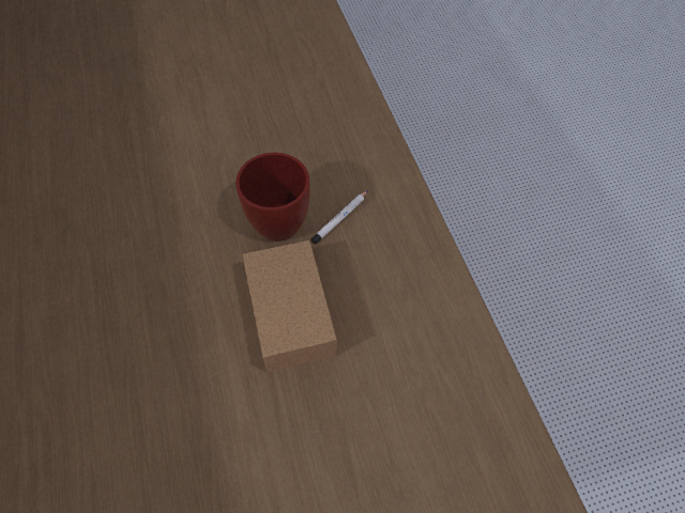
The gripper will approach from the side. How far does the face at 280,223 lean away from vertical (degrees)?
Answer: Around 5°.
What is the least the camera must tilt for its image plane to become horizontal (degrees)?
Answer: Around 31°.
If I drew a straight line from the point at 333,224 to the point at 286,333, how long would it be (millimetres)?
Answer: Around 200 mm.
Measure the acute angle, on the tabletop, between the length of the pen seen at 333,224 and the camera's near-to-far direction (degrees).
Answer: Around 40°.
